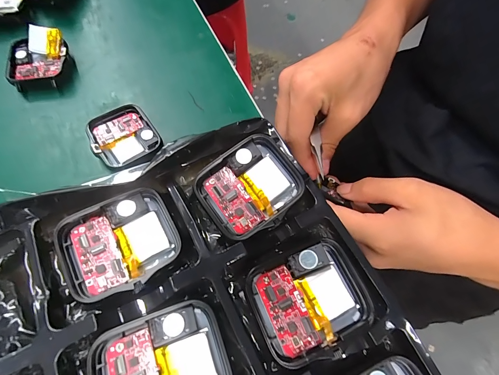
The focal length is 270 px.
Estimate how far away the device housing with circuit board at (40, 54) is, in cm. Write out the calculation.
Endpoints: (6, 63), (75, 63)
True size ≈ 4.9 cm
Size in pixels = 75 - 6 = 69 px
Distance = focal length · true size / size in pixels = 270 · 4.9 / 69 = 19.2 cm
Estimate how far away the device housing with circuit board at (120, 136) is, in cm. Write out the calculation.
Endpoints: (92, 151), (150, 122)
True size ≈ 4.2 cm
Size in pixels = √((150 - 92)² + (151 - 122)²) = 65 px
Distance = focal length · true size / size in pixels = 270 · 4.2 / 65 = 17.4 cm
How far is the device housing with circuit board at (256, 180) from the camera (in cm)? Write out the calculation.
Endpoints: (210, 216), (289, 159)
True size ≈ 4.4 cm
Size in pixels = √((289 - 210)² + (216 - 159)²) = 97 px
Distance = focal length · true size / size in pixels = 270 · 4.4 / 97 = 12.2 cm
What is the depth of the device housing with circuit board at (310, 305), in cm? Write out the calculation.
Endpoints: (292, 254), (337, 358)
True size ≈ 4.3 cm
Size in pixels = √((337 - 292)² + (358 - 254)²) = 113 px
Distance = focal length · true size / size in pixels = 270 · 4.3 / 113 = 10.3 cm
